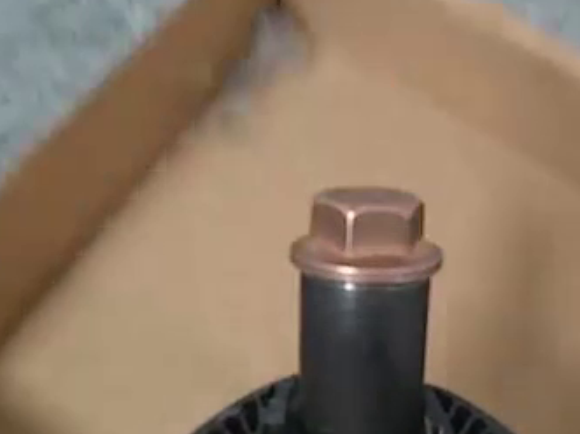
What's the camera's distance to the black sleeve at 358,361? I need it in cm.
about 10.8 cm
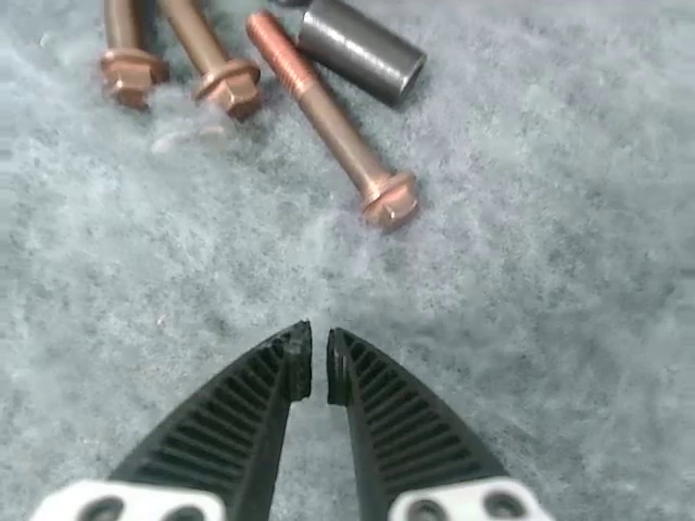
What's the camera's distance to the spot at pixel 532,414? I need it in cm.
about 14.4 cm
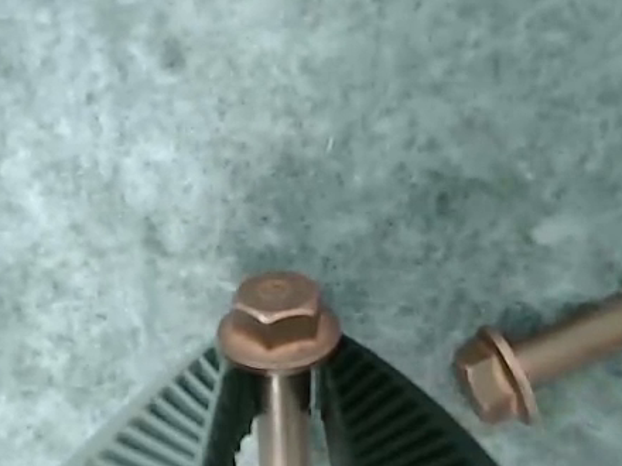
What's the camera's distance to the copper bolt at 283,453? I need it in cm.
about 11.5 cm
